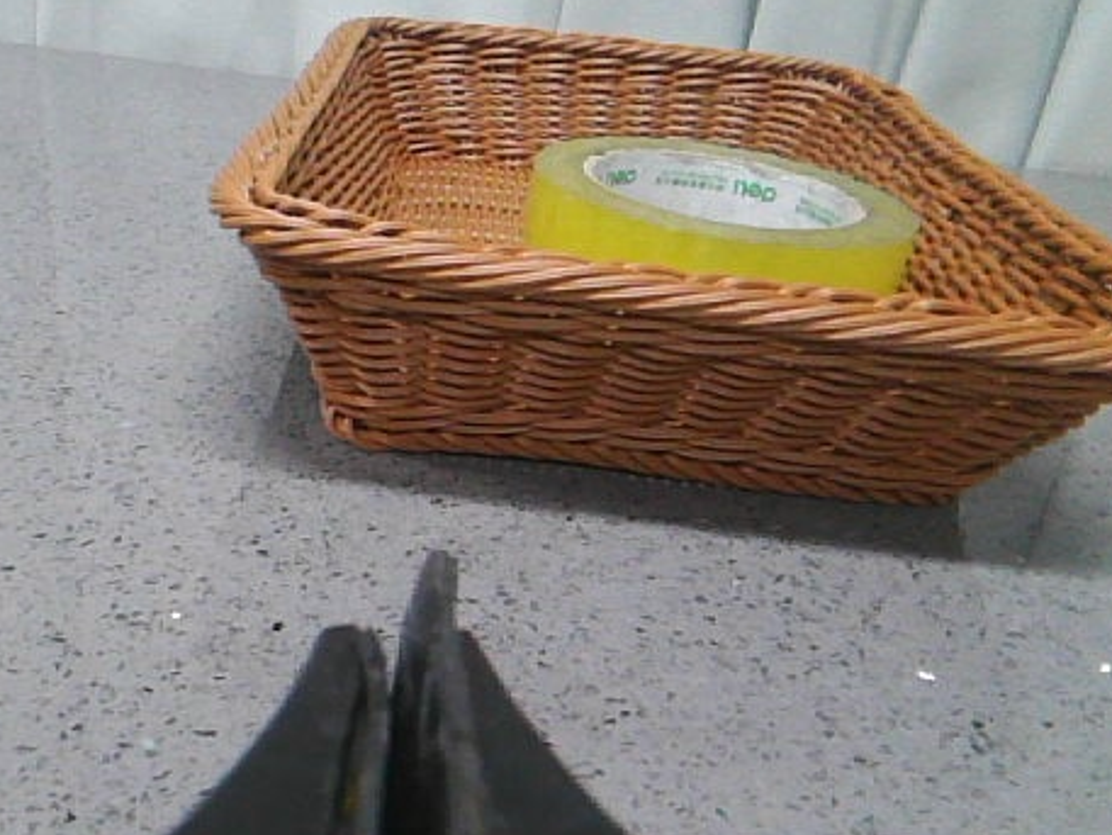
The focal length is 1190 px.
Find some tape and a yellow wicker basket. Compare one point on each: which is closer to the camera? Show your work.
Tape: pixel (857, 227), depth ~ 32.6 cm
Yellow wicker basket: pixel (451, 337), depth ~ 28.2 cm
Depths: 28.2 < 32.6
Answer: yellow wicker basket
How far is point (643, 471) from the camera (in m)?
0.319
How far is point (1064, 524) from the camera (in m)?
0.323
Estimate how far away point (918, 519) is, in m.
0.318
